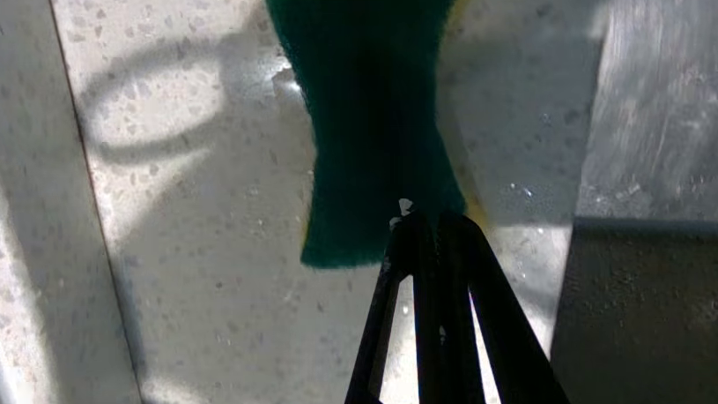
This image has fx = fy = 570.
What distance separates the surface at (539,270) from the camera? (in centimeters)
18.5cm
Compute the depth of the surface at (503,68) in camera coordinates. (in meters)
0.164m
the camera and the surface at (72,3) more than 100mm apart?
yep
